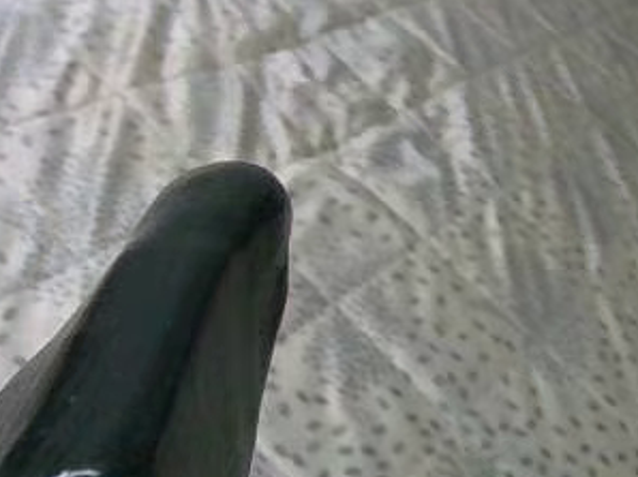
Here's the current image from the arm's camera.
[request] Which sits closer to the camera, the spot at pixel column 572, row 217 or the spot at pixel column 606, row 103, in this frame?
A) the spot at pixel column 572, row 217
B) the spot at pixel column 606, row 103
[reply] A
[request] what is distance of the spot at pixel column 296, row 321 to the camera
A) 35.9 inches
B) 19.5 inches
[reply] B
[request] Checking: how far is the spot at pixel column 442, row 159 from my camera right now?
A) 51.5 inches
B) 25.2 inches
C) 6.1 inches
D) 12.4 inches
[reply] B
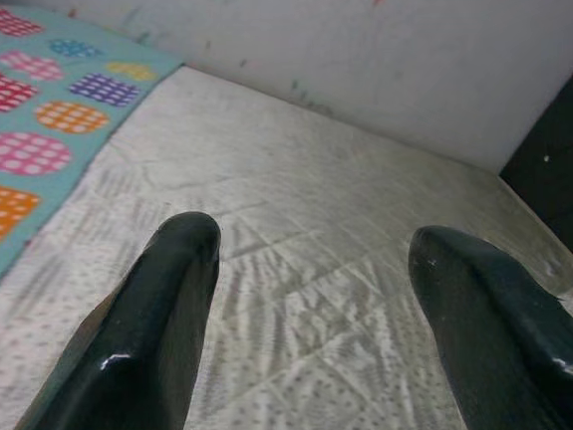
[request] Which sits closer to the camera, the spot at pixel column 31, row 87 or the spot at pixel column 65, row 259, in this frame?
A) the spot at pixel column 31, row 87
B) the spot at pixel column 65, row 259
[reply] B
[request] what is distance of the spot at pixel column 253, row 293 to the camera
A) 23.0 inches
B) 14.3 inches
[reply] A
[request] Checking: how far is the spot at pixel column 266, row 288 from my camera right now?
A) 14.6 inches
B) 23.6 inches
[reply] B
